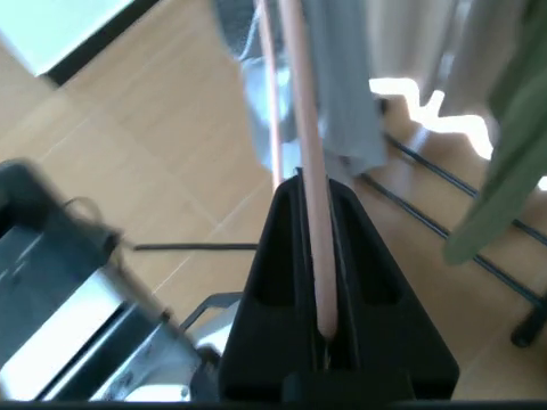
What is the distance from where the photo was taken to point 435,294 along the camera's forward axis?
0.963 meters

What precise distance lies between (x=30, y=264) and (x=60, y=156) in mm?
1237

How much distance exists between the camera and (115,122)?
1.447 metres

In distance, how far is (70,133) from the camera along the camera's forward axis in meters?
1.485

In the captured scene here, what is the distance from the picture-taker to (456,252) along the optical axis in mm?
692

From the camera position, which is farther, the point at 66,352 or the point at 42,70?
the point at 42,70

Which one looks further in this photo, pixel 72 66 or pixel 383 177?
pixel 72 66

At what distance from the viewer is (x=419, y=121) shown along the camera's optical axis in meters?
1.109

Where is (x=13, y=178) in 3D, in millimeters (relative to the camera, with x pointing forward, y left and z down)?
(437, 303, -31)

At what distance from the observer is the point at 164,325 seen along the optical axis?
36.3cm

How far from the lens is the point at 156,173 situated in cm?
132.3

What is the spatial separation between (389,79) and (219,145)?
592 mm

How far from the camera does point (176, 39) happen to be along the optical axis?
1.486 meters

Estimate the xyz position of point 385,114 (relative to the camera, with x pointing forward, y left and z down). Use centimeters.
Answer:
(113.9, -34.9, -28.1)

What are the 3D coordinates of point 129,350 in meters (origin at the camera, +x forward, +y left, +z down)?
(0.356, 0.137, 0.139)

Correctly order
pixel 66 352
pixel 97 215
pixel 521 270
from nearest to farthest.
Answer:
pixel 66 352 → pixel 521 270 → pixel 97 215

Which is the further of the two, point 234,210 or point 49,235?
point 234,210

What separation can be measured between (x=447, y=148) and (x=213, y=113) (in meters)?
0.786

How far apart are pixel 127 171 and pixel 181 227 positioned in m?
0.329

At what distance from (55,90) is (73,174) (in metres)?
0.437

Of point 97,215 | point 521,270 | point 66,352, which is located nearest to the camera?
point 66,352

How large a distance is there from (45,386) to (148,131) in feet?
3.819

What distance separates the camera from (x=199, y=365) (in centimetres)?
34.2
